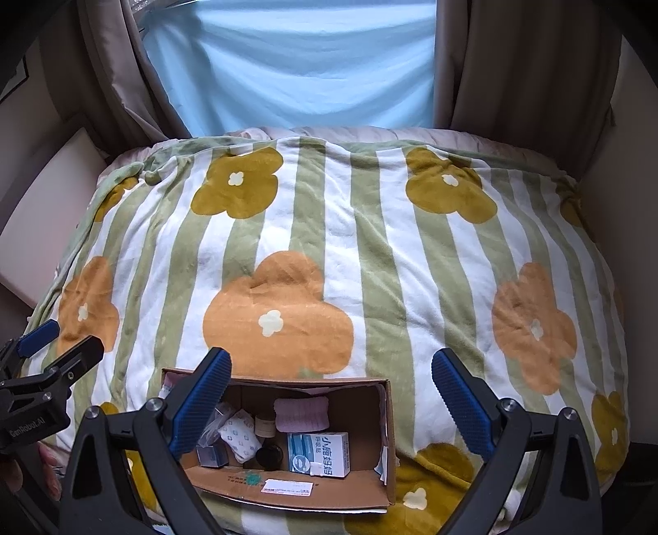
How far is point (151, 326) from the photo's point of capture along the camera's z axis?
432 mm

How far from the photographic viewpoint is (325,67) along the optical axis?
664 mm

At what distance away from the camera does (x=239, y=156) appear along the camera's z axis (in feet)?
2.053

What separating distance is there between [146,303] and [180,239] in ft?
0.539

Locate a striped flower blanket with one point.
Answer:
[350, 247]

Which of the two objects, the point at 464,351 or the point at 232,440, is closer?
the point at 232,440

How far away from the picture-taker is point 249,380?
0.282 meters

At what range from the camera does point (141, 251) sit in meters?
0.485

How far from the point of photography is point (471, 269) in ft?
1.436

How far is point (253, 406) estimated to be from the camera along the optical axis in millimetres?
353

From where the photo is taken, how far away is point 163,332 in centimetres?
42.5

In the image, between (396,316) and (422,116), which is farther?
(422,116)

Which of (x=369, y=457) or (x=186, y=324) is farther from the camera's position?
(x=186, y=324)

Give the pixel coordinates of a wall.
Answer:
(625, 198)

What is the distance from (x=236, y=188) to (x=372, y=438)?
609 millimetres

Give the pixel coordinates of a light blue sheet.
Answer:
(296, 62)

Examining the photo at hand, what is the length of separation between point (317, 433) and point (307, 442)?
0.75 inches

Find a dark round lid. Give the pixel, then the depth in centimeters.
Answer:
(269, 455), 30.7 centimeters

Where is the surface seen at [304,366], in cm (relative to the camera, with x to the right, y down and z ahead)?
(-3.7, 13.1, 38.2)

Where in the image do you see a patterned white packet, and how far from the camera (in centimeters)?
(241,438), 30.2 centimeters

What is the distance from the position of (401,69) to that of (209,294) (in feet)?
3.080

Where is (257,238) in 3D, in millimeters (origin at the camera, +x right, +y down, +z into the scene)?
(-145, -89, 503)

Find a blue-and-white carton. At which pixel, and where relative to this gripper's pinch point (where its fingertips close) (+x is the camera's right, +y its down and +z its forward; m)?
(319,453), offset (-0.013, 0.197, 0.162)
